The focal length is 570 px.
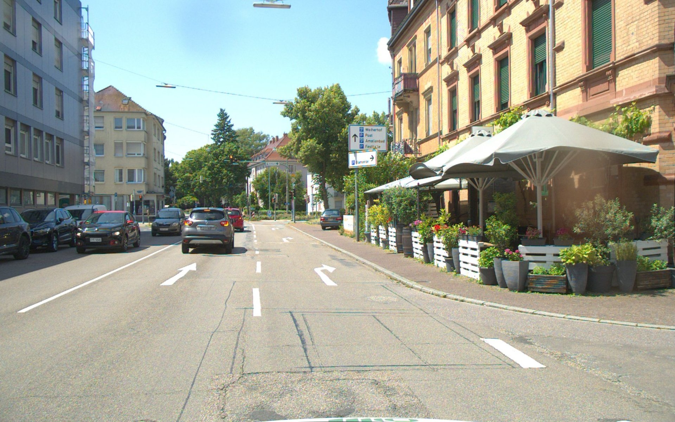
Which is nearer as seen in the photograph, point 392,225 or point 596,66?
point 596,66

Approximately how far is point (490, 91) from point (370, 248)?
7.28 meters

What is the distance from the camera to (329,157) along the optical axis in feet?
171

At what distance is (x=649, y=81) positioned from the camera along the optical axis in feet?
40.1

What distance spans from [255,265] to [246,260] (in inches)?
61.0

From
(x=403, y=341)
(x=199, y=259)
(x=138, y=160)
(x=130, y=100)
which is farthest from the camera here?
(x=130, y=100)

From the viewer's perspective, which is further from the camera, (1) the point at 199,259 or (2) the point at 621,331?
(1) the point at 199,259

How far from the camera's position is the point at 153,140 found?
69.2m

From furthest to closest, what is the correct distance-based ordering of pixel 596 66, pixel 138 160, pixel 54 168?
pixel 138 160 > pixel 54 168 > pixel 596 66

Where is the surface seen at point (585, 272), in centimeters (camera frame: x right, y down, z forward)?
(458, 116, 1073)

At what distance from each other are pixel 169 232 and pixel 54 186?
690 centimetres

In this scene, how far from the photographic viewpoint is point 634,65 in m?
12.7

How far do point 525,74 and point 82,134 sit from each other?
102 feet

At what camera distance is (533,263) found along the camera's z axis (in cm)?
1155

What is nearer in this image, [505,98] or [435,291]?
[435,291]

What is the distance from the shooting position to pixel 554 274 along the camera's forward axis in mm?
10836

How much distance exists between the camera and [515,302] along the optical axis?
32.6 ft

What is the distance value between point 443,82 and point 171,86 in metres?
21.3

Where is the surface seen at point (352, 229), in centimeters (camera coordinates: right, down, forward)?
(51, 113, 3147)

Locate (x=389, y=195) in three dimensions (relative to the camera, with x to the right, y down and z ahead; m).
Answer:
(1.62, -0.40, 19.91)

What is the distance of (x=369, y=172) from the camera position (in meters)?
26.3

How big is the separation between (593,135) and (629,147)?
2.43 feet

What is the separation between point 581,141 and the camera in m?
11.6
